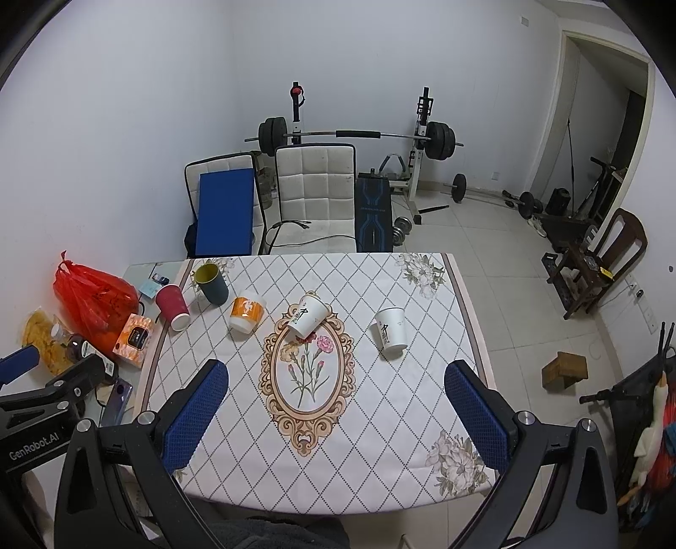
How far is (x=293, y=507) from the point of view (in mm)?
351

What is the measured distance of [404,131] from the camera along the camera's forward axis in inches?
74.60

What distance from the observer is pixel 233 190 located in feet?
3.60

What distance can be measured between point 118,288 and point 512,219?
9.763ft

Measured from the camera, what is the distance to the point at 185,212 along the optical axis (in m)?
1.16

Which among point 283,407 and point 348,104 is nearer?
point 283,407

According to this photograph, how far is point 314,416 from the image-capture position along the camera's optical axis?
0.48 meters

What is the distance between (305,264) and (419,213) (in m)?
1.68

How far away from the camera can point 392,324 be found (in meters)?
0.55

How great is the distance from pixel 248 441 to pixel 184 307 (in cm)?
37.0

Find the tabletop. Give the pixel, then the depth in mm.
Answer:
(380, 443), 438 mm

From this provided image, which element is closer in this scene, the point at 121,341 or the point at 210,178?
the point at 121,341

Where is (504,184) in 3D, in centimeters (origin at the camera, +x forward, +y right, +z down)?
(223.7, 182.4, -110.8)

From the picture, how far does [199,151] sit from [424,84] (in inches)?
68.87

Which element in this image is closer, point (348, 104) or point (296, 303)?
point (296, 303)

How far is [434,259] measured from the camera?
752mm

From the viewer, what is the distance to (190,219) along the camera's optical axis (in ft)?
4.01

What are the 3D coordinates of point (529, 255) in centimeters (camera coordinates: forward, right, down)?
(181.8, 170.3, -27.9)
